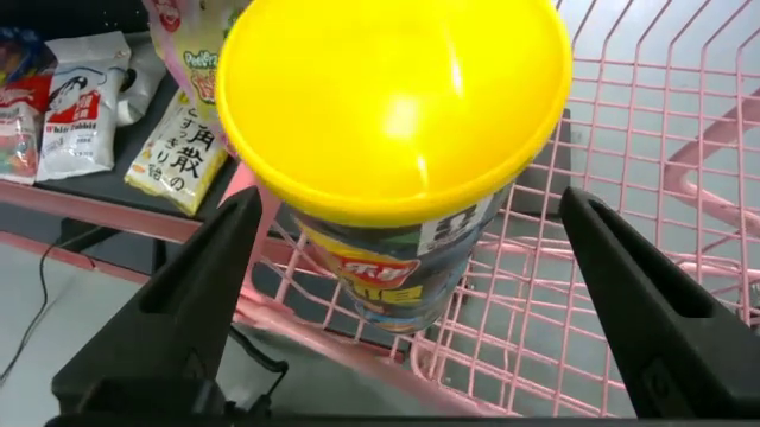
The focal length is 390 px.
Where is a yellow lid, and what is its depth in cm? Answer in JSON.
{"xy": [392, 99], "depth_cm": 7.0}
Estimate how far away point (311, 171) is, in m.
0.067
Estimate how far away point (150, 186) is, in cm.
48.0
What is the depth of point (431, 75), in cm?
7.1
